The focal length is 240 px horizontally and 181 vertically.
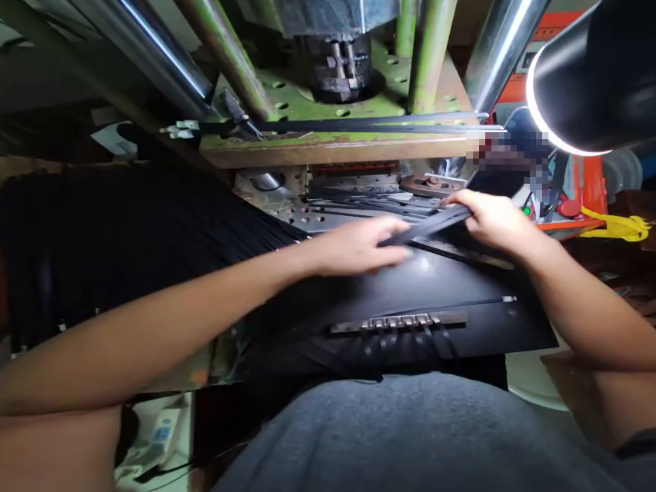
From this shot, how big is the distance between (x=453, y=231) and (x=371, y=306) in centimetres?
19.3

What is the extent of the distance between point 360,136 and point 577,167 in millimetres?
474

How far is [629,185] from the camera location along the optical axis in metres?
0.695

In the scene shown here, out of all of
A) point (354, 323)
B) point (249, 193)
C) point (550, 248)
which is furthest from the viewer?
point (249, 193)

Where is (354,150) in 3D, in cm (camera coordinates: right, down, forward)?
(2.6, -11.9, 23.0)

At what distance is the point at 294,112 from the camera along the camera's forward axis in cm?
25.4

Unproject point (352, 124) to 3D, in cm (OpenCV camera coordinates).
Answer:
(2.5, -15.2, 23.1)

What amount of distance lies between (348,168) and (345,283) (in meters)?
0.243

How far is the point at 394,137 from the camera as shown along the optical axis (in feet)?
0.708

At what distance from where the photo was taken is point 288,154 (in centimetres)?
24.0

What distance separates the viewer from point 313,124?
24.1 centimetres

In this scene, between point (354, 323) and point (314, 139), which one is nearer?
point (314, 139)

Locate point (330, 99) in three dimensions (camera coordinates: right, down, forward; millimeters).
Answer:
(6, -220, 284)

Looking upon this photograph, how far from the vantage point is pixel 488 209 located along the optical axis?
0.762 ft

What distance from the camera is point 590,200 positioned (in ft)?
1.177

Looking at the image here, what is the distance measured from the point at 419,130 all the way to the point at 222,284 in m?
0.243

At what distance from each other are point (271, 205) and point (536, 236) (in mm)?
396

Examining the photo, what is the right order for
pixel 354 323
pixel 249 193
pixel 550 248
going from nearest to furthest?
pixel 550 248, pixel 354 323, pixel 249 193

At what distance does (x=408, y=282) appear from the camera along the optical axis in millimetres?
334

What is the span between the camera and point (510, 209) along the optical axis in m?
0.226

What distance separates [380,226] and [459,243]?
0.165 meters

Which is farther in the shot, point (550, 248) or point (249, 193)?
point (249, 193)
